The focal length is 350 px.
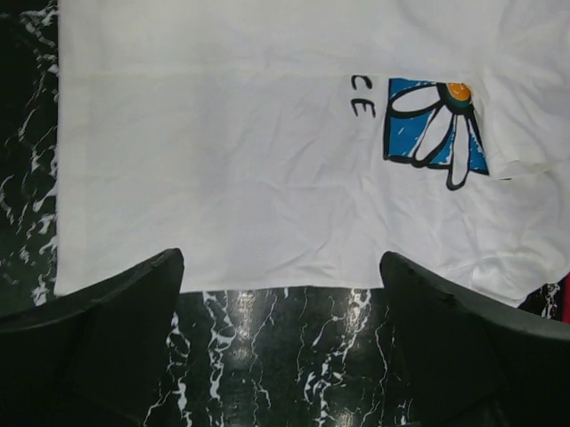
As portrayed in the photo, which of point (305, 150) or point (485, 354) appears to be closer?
point (485, 354)

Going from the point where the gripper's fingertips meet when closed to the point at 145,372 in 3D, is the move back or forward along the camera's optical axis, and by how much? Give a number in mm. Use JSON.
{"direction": "back", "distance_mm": 37}

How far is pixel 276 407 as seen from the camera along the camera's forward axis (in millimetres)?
386

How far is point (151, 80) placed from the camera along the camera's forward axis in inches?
11.97

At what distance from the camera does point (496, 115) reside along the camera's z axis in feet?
1.34

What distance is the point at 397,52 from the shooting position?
36.7 centimetres

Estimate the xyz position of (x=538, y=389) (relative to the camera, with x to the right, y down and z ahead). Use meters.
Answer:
(0.043, 0.030, 0.059)

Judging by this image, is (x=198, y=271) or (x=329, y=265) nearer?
(x=198, y=271)

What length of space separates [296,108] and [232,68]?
71 mm

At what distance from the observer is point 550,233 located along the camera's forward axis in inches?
17.91

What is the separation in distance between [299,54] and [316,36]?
2.5 cm

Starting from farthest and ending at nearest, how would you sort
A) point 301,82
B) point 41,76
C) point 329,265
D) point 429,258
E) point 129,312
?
point 429,258, point 329,265, point 301,82, point 41,76, point 129,312

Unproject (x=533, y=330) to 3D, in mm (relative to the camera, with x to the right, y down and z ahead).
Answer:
(50, 23, 70)

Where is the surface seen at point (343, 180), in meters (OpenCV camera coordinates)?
(0.060, -0.039, 0.367)

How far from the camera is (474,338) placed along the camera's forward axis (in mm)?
78

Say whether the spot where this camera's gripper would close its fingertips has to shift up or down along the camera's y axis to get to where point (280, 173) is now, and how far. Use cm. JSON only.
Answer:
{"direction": "up", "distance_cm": 6.3}

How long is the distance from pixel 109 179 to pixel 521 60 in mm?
479

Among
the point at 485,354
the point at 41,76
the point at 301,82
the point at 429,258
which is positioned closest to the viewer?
the point at 485,354

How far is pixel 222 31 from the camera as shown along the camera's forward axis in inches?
12.32

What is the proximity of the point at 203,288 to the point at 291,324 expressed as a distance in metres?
0.10

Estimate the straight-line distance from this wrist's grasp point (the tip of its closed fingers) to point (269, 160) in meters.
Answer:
0.21

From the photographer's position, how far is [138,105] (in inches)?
11.97

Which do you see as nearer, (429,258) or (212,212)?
(212,212)

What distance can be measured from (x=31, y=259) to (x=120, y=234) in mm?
75

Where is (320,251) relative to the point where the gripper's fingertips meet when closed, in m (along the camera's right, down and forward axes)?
(0.038, 0.018, 0.223)

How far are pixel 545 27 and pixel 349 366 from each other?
47.2 centimetres

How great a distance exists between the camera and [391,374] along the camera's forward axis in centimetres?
42.5
